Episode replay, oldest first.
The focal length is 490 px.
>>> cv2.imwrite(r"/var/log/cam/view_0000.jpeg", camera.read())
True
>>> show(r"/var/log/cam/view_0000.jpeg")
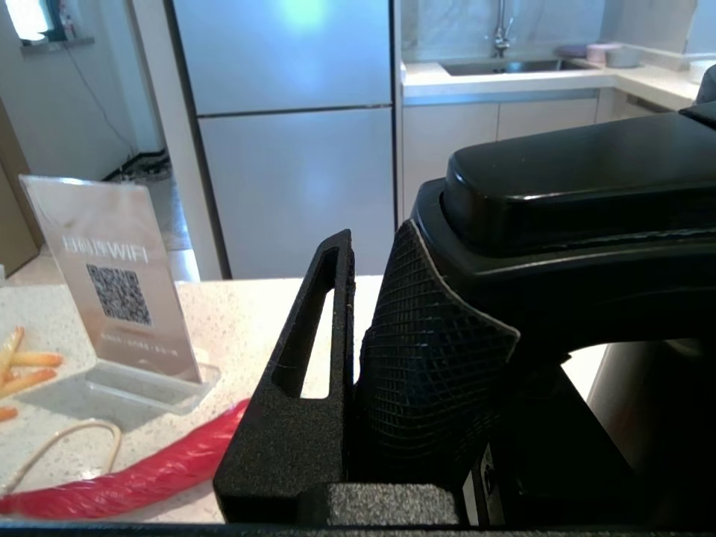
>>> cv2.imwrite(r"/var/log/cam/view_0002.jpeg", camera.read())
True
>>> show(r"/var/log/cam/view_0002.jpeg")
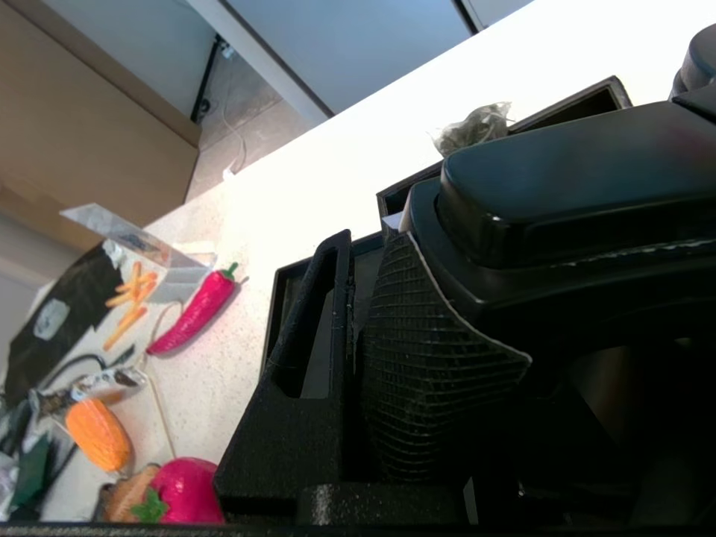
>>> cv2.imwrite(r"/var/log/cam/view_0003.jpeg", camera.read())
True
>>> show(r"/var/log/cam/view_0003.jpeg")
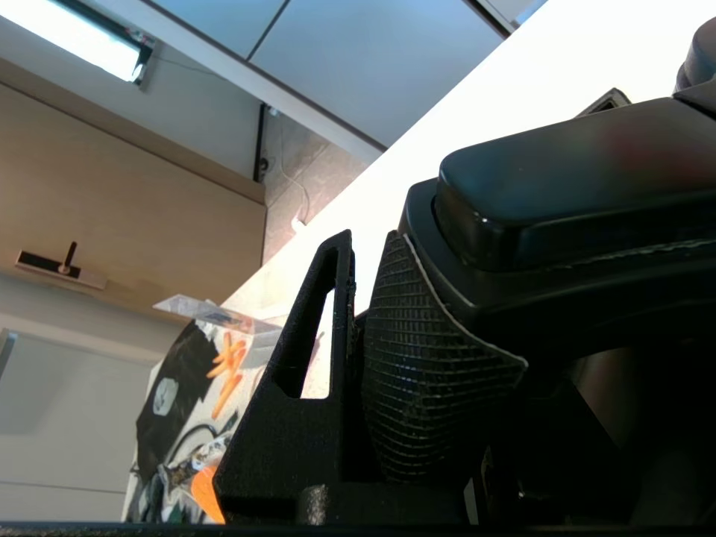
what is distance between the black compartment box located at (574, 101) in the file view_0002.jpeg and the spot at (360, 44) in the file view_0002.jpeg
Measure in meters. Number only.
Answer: 1.70
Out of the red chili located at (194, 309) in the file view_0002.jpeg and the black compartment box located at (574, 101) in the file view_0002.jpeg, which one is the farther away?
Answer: red chili
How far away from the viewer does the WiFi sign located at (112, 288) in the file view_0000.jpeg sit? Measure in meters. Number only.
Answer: 0.33
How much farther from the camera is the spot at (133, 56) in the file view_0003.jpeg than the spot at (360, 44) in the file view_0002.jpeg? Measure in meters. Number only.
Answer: 1.68
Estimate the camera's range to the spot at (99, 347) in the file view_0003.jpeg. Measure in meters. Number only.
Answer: 2.23
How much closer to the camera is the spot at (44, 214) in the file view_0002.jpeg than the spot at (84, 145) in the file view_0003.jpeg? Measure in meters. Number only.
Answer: 0.45
